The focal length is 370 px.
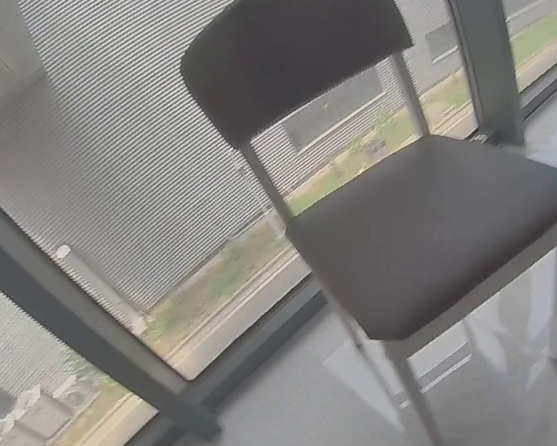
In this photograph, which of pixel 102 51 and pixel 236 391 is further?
pixel 236 391

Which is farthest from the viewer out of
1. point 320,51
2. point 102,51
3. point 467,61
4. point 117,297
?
point 467,61

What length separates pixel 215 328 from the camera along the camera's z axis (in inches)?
40.03

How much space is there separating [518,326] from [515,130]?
2.825 ft

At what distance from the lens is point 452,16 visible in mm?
1189

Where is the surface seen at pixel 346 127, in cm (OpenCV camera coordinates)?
(19.4, -28.6, 109.7)

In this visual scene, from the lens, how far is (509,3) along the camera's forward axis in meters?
1.323

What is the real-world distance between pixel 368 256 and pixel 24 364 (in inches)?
32.41

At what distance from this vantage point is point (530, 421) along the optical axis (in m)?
0.548

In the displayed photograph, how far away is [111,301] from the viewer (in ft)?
2.850

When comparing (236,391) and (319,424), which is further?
(236,391)

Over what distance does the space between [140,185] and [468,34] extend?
1.168m

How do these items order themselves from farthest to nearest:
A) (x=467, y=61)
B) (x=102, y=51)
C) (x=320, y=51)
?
(x=467, y=61)
(x=102, y=51)
(x=320, y=51)

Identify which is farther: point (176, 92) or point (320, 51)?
point (176, 92)

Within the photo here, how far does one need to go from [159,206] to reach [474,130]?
1.215m

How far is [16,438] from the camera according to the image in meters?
0.748

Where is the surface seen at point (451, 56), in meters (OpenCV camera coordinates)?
(0.597, -0.632, 1.248)

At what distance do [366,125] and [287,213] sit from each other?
1.855ft

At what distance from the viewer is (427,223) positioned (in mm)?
487

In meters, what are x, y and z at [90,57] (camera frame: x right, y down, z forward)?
(-0.399, -0.366, 0.756)

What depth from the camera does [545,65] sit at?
1546mm

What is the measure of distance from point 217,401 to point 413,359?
1.823 ft

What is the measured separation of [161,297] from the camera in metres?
0.935
